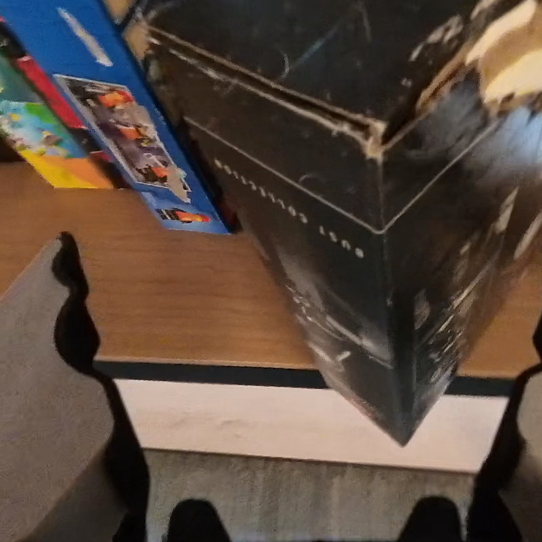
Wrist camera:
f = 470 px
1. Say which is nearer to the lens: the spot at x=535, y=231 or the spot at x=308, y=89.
spot at x=308, y=89
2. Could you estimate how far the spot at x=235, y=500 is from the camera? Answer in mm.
923
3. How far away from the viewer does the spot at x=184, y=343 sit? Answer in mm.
358
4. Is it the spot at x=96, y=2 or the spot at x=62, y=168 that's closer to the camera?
spot at x=96, y=2
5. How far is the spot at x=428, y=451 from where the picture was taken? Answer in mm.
796
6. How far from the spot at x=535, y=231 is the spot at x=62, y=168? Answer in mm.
378
